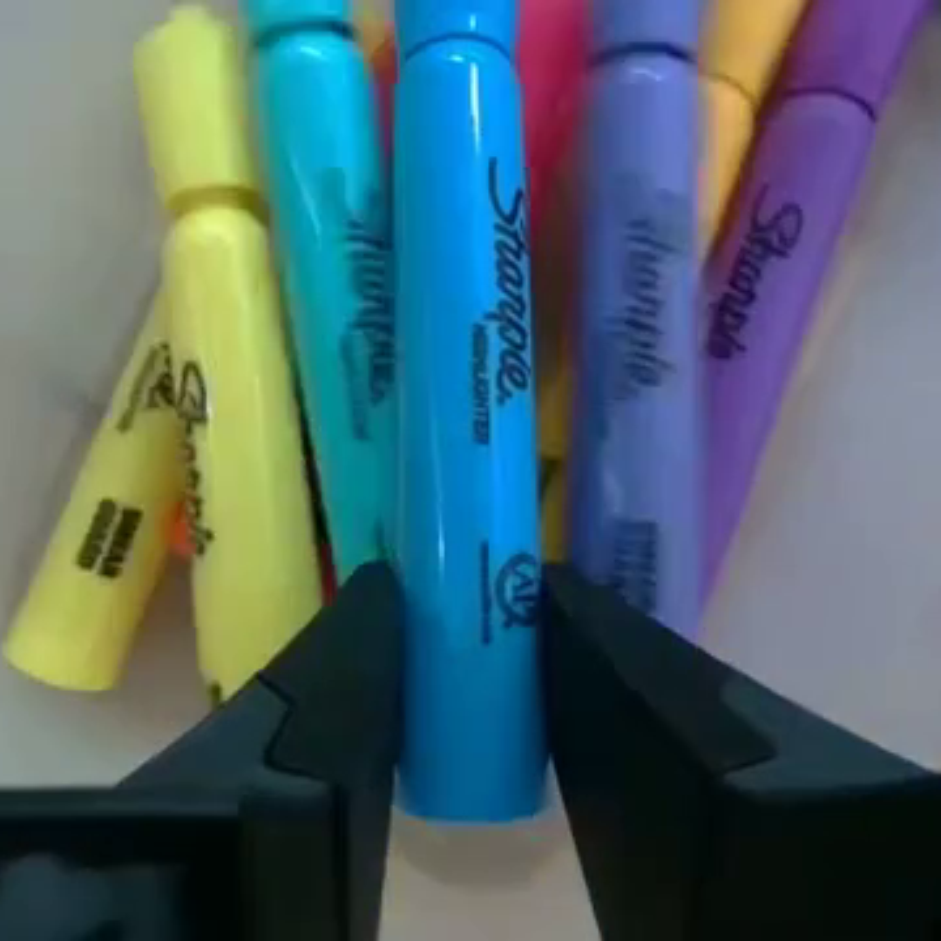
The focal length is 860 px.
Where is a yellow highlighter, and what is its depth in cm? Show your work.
Location: (257, 589)
Edges: (173, 354), (282, 342)
Size in pixels = √((282 - 173)² + (354 - 342)²) = 110 px
Real size ≈ 1.5 cm
Depth = focal length · real size / size in pixels = 860 · 1.5 / 110 = 11.7 cm
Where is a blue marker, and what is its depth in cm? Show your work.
Location: (471, 756)
Edges: (401, 411), (532, 408)
Size in pixels = √((532 - 401)² + (411 - 408)²) = 131 px
Real size ≈ 1.5 cm
Depth = focal length · real size / size in pixels = 860 · 1.5 / 131 = 9.8 cm
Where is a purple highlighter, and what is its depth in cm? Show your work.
Location: (803, 168)
Edges: (714, 254), (817, 292)
Size in pixels = √((817 - 714)² + (292 - 254)²) = 110 px
Real size ≈ 1.7 cm
Depth = focal length · real size / size in pixels = 860 · 1.7 / 110 = 13.3 cm
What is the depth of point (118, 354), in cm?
15.6
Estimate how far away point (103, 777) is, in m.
0.154
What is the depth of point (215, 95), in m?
0.119
